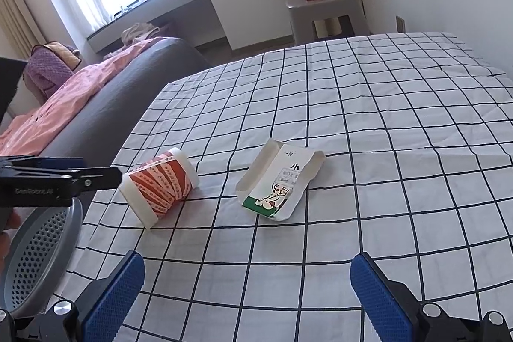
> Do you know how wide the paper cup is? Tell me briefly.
Edge to edge, the paper cup spans 5.4 cm.
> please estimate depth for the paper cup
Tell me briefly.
The paper cup has a depth from the camera of 27.2 cm.
